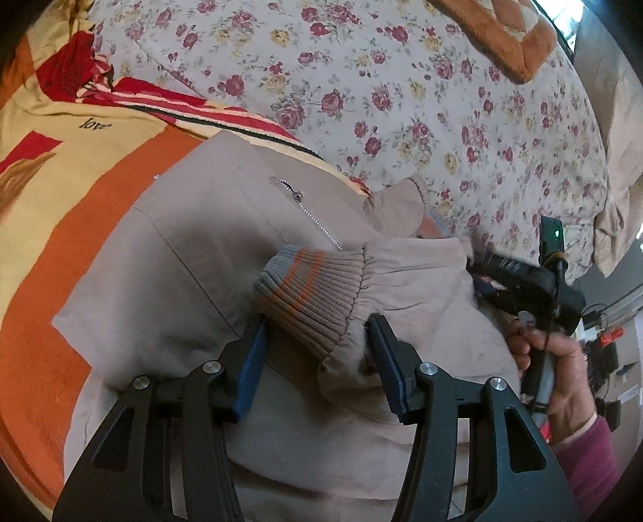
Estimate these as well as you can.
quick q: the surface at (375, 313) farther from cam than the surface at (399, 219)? No.
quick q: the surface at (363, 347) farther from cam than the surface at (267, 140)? No.
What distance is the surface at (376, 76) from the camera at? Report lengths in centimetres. 22.2 centimetres.
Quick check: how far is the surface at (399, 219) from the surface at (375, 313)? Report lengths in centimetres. 16.6 centimetres.
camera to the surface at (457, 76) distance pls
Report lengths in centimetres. 22.5 centimetres.
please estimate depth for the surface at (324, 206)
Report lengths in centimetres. 20.9 centimetres.
